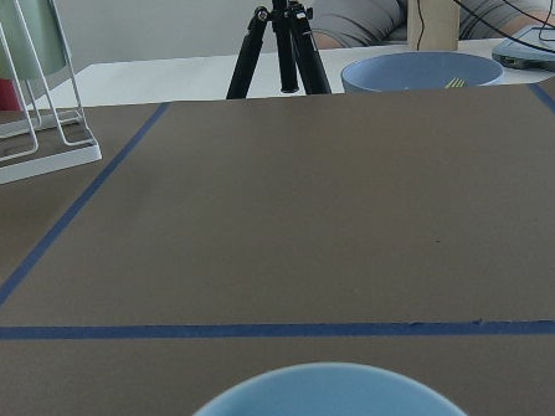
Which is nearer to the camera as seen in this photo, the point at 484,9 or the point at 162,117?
the point at 162,117

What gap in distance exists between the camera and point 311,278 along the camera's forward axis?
1.082 ft

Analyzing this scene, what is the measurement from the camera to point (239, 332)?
0.294 meters

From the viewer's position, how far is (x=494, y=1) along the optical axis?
1.322m

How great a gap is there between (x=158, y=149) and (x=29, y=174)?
0.111 metres

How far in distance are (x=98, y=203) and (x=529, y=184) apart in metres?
0.318

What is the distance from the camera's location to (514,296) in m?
0.299

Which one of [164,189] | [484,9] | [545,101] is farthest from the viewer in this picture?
[484,9]

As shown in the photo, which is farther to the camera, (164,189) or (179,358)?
(164,189)

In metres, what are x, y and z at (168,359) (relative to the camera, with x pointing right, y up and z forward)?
(-0.053, -0.074, 0.281)

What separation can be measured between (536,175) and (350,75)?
0.365 m

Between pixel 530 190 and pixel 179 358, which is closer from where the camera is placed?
pixel 179 358

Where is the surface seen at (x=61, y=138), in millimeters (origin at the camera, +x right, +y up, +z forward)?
(-207, 67, 561)

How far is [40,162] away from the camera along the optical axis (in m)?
0.501

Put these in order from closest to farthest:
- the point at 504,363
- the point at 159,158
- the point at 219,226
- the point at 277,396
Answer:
the point at 277,396, the point at 504,363, the point at 219,226, the point at 159,158

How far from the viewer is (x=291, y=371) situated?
173 mm

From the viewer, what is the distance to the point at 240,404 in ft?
0.558

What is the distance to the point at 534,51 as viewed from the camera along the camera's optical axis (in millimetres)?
999

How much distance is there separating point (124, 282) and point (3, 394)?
0.093 meters

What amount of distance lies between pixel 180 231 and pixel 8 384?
0.488 ft

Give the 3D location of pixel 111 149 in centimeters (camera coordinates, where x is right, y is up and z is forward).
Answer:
(-15.5, 5.4, 54.4)

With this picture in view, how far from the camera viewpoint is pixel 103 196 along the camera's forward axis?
451mm

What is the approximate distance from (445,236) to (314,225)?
0.276 feet
